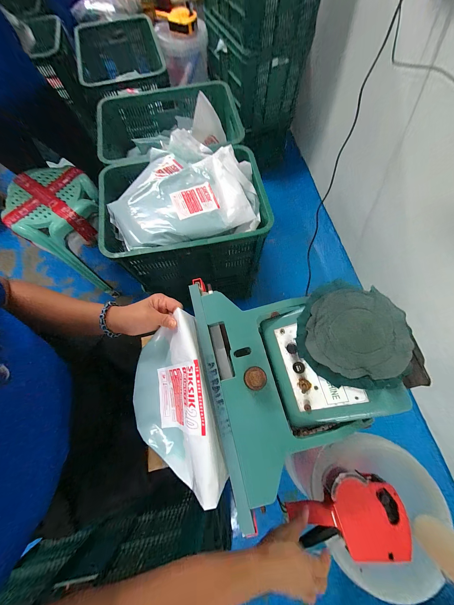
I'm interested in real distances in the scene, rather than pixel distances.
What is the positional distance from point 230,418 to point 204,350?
0.109 metres

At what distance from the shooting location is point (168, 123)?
0.901 m

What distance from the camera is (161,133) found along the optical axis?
85.7 cm

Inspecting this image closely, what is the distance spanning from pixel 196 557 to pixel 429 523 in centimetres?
44.8

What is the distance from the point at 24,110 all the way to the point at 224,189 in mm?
852

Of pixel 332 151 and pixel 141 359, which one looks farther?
pixel 332 151

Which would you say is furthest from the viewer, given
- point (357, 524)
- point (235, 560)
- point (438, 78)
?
point (438, 78)

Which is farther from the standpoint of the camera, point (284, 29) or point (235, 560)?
point (284, 29)

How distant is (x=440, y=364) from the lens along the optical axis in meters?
0.779

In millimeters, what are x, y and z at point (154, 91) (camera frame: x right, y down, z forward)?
(-275, -804, 767)

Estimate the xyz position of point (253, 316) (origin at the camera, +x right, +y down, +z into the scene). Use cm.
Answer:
(4.4, 2.4, 34.0)

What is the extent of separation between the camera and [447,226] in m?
0.808

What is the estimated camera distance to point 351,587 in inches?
36.64

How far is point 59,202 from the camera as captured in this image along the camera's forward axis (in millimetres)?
722

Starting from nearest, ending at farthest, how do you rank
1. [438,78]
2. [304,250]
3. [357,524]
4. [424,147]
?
1. [357,524]
2. [438,78]
3. [424,147]
4. [304,250]

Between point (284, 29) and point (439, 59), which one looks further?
point (284, 29)

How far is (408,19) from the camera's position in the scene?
22.47 inches

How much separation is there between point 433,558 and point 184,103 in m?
1.442

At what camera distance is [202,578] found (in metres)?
0.278

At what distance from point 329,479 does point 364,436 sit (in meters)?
0.142

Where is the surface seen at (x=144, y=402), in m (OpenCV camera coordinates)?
(-0.146, 0.176, 0.355)

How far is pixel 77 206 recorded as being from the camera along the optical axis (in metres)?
0.748

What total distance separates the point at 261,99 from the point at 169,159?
801 millimetres
